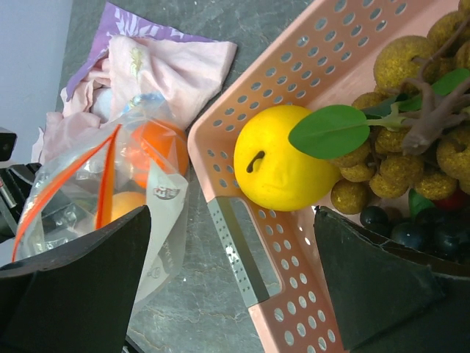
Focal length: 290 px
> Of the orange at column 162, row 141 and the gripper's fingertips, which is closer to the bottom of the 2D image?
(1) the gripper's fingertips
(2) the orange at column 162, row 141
1
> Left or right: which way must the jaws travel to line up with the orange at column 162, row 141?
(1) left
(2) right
1
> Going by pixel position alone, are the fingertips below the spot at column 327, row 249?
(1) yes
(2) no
2
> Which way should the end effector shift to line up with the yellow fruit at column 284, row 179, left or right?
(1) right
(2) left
1
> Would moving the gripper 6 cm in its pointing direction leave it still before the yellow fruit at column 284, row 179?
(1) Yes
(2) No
2
